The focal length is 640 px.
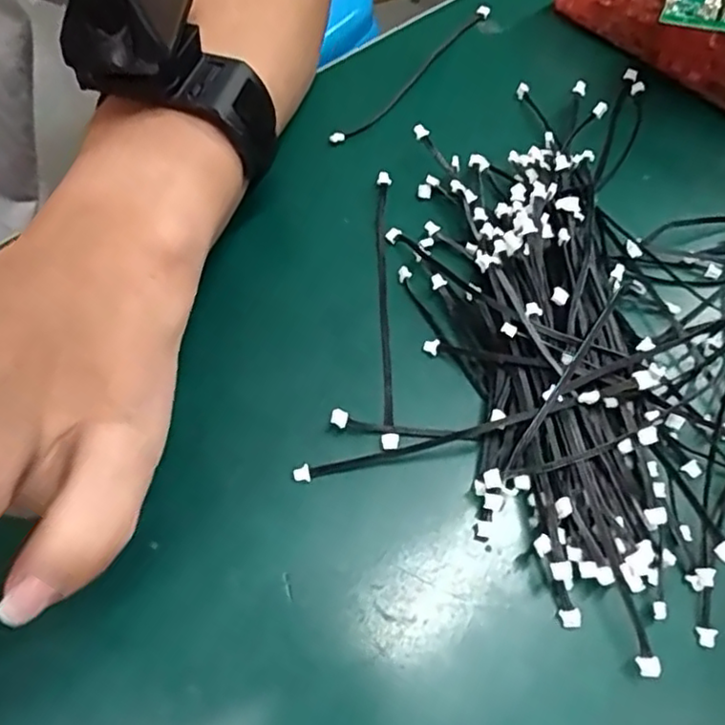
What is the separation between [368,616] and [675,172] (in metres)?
0.245

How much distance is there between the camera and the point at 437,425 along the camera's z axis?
238 millimetres

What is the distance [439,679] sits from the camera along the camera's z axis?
0.675ft

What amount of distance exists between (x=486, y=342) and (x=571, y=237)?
54 millimetres

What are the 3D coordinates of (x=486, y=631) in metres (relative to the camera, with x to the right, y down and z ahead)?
(0.041, 0.089, 0.213)

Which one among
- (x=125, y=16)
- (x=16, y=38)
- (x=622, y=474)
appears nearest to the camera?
(x=125, y=16)

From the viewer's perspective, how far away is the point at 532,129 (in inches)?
11.98

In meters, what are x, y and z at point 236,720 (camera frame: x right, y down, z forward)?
(-0.040, 0.113, 0.204)

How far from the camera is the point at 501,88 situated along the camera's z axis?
321mm

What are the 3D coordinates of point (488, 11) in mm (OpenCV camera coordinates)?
(68, -189, 341)

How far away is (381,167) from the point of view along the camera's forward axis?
289mm

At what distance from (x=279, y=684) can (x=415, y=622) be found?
4.8 centimetres

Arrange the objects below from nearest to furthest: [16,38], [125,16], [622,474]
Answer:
[125,16] < [622,474] < [16,38]

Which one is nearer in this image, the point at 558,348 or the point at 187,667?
the point at 187,667

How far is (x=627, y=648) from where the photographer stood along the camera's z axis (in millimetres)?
211

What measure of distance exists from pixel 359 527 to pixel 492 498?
1.87 inches

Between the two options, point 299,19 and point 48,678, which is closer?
point 48,678

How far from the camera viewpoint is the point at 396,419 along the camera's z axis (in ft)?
0.787

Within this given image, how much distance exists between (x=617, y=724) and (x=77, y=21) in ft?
0.903

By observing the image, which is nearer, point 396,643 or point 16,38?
point 396,643

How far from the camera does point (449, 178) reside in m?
0.276

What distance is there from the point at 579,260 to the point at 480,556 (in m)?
0.120

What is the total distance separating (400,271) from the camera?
26.7 centimetres
